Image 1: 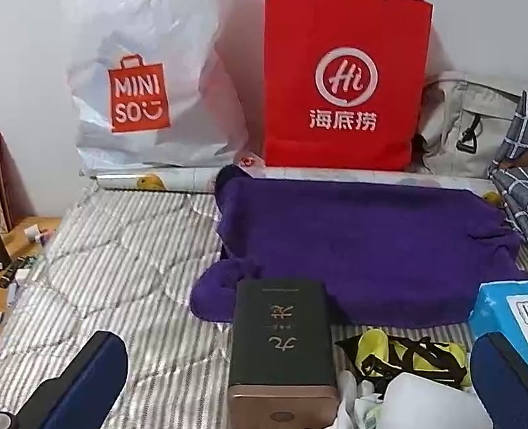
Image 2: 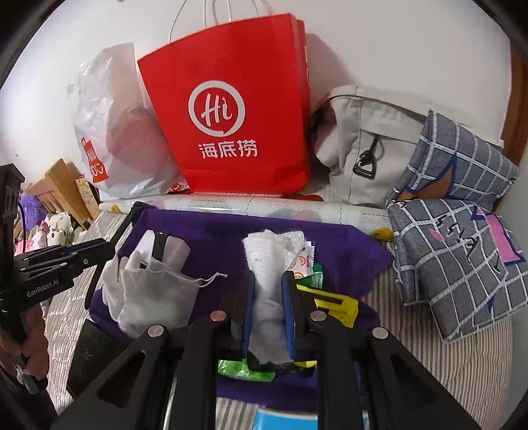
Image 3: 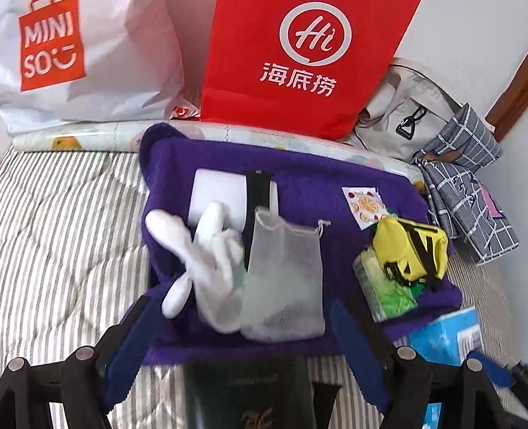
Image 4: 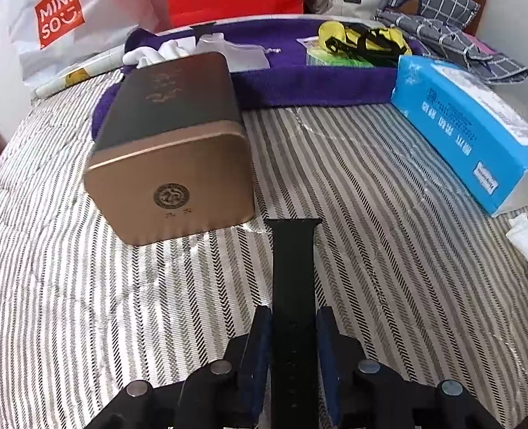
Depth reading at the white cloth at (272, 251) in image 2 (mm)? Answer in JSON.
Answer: {"value_mm": 129}
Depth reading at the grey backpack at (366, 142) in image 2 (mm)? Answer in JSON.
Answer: {"value_mm": 234}
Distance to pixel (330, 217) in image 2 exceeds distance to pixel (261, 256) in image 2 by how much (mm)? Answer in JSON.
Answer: {"value_mm": 122}
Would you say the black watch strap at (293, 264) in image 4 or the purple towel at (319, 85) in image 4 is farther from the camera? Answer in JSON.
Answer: {"value": "purple towel"}
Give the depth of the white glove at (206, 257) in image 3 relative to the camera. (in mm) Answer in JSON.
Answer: {"value_mm": 181}
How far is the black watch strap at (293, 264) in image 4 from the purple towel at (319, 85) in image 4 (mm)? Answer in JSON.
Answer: {"value_mm": 164}
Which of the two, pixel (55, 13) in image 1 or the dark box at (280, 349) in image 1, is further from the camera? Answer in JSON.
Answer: {"value": "pixel (55, 13) in image 1"}
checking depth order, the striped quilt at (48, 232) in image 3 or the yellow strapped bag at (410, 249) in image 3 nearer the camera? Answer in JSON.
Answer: {"value": "striped quilt"}
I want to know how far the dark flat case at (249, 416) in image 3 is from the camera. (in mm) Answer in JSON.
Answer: {"value_mm": 116}
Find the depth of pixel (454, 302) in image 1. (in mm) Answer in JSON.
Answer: {"value_mm": 374}
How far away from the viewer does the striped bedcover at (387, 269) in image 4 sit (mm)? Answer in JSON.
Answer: {"value_mm": 139}
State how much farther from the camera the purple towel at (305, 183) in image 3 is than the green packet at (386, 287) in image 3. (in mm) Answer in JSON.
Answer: {"value_mm": 71}
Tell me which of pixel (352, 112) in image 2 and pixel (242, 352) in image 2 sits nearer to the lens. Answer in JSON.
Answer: {"value": "pixel (242, 352) in image 2"}
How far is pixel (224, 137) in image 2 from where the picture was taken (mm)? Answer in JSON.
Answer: {"value_mm": 267}
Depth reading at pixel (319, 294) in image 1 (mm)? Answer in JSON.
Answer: {"value_mm": 346}
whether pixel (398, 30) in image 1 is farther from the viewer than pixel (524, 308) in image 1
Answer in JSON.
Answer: {"value": true}
